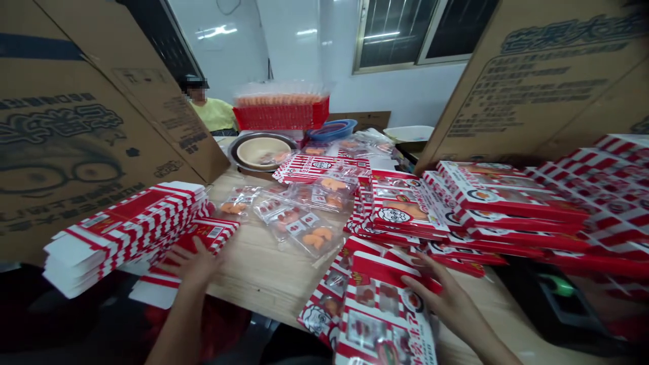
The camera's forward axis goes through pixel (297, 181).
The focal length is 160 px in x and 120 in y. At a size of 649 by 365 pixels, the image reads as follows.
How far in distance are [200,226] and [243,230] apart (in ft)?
0.408

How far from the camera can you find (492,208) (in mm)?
268

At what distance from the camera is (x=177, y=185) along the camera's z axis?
0.464 metres

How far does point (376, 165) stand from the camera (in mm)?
676

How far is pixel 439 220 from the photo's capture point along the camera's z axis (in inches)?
12.53

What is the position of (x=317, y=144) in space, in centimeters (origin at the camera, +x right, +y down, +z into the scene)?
(10.9, -26.8, 87.8)

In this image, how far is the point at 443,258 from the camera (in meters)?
0.346

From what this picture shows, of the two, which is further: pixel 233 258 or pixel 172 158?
pixel 172 158

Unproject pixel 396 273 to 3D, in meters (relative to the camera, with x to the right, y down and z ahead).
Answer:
(0.179, 0.221, 0.288)

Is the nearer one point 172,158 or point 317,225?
point 317,225

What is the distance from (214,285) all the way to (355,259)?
33.7 centimetres

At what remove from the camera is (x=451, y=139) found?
377 millimetres

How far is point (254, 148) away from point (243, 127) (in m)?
0.232

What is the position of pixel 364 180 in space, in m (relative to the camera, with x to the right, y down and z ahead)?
(0.215, -0.004, 0.511)

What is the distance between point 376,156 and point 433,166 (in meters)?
0.327

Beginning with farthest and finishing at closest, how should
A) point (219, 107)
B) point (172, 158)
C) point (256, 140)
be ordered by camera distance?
point (219, 107) → point (256, 140) → point (172, 158)

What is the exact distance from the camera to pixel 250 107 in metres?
0.776

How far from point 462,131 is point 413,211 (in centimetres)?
26.2

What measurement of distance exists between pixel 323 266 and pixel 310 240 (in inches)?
3.33

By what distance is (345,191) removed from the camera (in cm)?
53.7

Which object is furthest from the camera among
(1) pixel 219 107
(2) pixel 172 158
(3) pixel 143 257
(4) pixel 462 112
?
(1) pixel 219 107

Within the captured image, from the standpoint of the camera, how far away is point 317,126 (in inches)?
30.69
